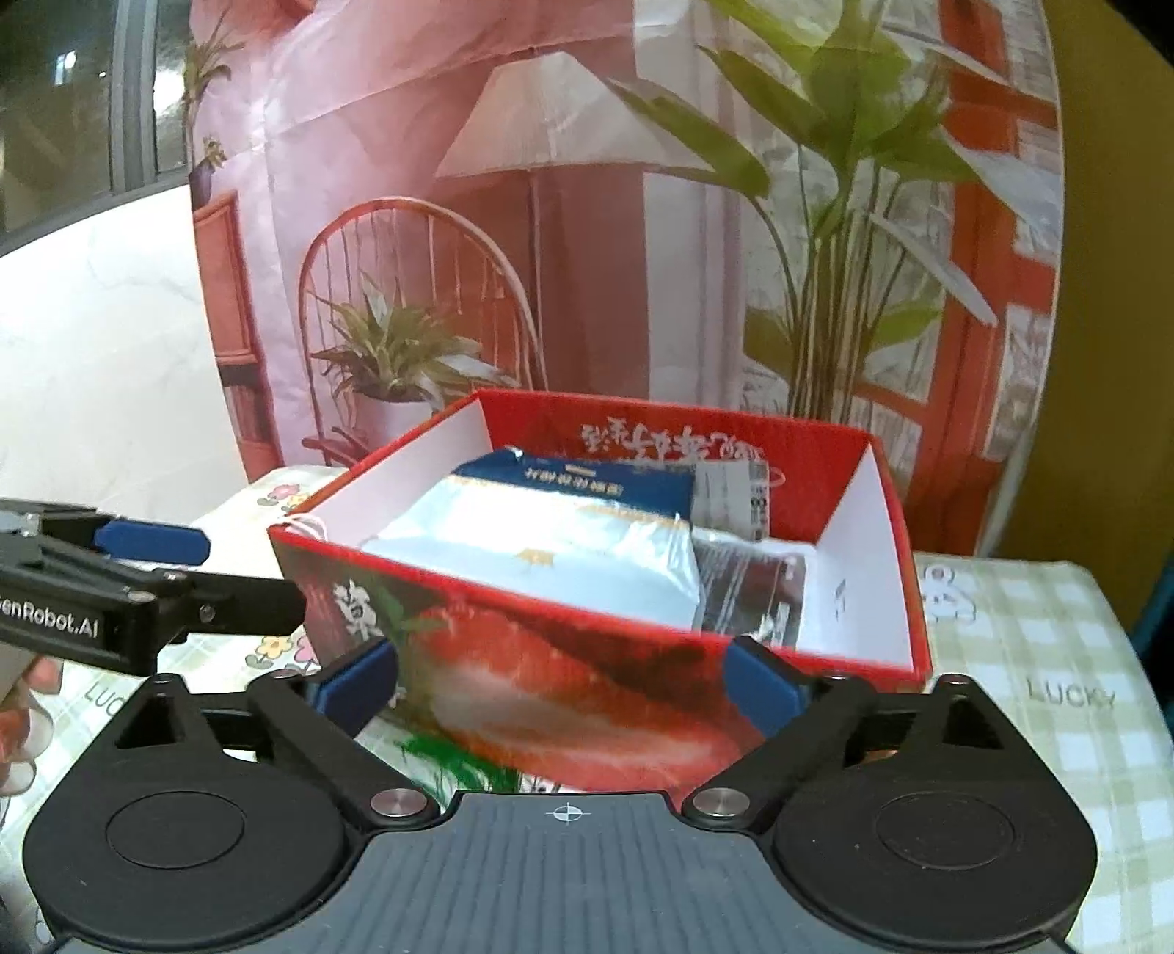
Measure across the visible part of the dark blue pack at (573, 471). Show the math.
Actual size ≈ 13.7 cm
Edge pixels: (486, 454), (692, 496)
Size in pixels = √((692 - 486)² + (496 - 454)²) = 210 px
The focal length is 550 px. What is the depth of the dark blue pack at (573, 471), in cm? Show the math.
Depth = focal length · actual size / size in pixels = 550 · 13.7 / 210 = 35.9 cm
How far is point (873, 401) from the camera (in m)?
0.459
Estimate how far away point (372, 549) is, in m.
0.280
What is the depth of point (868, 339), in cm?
43.1
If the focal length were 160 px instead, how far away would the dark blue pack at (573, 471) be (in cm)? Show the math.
Depth = focal length · actual size / size in pixels = 160 · 13.7 / 210 = 10.4 cm
